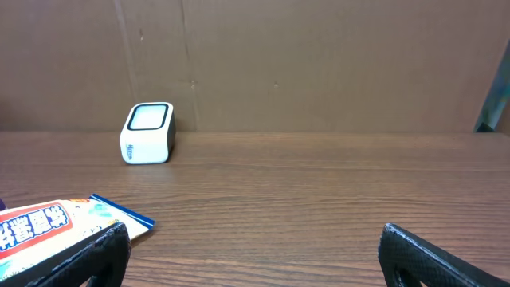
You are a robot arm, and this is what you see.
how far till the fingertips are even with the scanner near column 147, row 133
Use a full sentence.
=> Along where the gripper points, the separation between its tips and the scanner near column 147, row 133 is 0.38 meters.
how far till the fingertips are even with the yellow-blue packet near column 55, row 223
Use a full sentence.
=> Along where the gripper points, the separation between its tips and the yellow-blue packet near column 55, row 223 is 0.15 meters.
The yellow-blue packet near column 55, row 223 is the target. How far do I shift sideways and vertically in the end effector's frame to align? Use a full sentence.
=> In the gripper's own frame, pointing the fingers straight at the yellow-blue packet near column 55, row 223 calls for a shift of 0.22 meters to the left and 0.13 meters down.
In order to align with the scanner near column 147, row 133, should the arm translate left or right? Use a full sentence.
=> The scanner near column 147, row 133 is positioned to the gripper's left.
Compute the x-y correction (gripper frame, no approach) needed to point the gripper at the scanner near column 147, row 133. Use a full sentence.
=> In the tool frame, pointing the fingers straight at the scanner near column 147, row 133 calls for a shift of 0.20 meters to the left and 0.12 meters down.
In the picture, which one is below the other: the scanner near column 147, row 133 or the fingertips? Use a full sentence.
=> In the picture, the fingertips are below the scanner near column 147, row 133.
